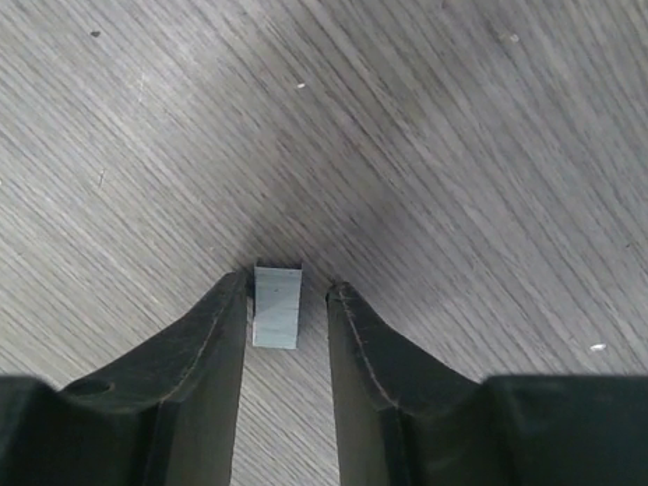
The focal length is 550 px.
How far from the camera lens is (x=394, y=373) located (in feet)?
0.270

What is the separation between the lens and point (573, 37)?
122 millimetres

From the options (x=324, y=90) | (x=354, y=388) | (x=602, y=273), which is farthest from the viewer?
(x=602, y=273)

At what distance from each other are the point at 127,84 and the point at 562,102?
0.102m

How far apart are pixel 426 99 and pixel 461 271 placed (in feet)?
0.158

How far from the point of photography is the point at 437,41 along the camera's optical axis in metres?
0.122

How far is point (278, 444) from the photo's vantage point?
0.585 feet

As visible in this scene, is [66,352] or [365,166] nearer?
[365,166]

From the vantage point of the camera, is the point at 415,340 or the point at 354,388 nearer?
the point at 354,388

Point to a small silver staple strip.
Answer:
(277, 305)

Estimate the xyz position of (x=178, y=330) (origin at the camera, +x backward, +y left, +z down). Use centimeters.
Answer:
(-10.1, 2.7, 1.6)

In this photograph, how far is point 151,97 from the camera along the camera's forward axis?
0.127m

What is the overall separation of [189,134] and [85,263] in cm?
4.8

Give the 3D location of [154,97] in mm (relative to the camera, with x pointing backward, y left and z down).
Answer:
(-127, 40, -35)

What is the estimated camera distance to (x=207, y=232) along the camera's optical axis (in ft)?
0.470

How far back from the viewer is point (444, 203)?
0.460 ft

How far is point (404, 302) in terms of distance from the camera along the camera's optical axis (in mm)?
154
